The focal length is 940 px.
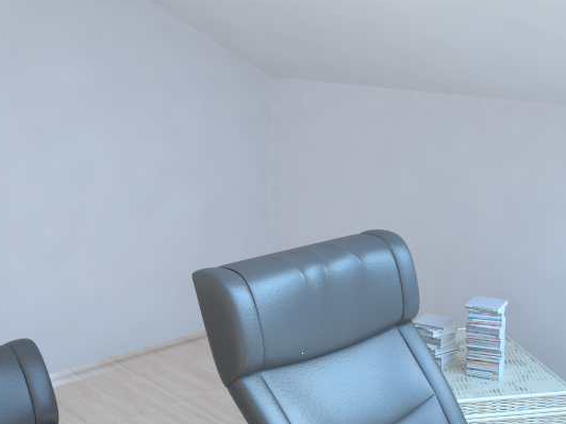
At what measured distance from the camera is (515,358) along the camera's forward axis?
12.9ft

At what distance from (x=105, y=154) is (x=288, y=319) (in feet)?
8.37

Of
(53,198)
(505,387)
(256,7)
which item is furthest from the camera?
(53,198)

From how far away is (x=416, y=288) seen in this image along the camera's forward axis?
9.68ft

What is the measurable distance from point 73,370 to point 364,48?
2290mm

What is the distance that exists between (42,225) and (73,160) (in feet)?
1.21

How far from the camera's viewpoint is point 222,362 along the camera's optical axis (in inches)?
101

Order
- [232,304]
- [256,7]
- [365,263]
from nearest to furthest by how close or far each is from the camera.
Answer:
[232,304], [365,263], [256,7]

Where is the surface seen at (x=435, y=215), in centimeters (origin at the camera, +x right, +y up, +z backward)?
(77, -2, -479)

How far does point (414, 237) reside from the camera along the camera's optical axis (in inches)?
194

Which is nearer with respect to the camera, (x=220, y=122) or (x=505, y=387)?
(x=505, y=387)

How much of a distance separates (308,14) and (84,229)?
1.67 meters

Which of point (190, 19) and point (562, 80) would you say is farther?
point (190, 19)

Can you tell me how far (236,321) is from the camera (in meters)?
2.51

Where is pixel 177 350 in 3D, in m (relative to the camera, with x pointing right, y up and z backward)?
(-0.61, -0.79, -5.38)

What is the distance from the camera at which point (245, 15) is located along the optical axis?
15.0 ft

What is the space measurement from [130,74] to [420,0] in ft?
6.28

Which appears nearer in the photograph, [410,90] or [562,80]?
[562,80]

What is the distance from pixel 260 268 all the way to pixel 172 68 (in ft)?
8.86

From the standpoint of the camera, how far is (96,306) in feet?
16.6

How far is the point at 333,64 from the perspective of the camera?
15.9 ft

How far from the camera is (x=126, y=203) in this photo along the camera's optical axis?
16.6 feet

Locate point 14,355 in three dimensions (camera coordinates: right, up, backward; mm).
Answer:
(-810, -433, -2819)
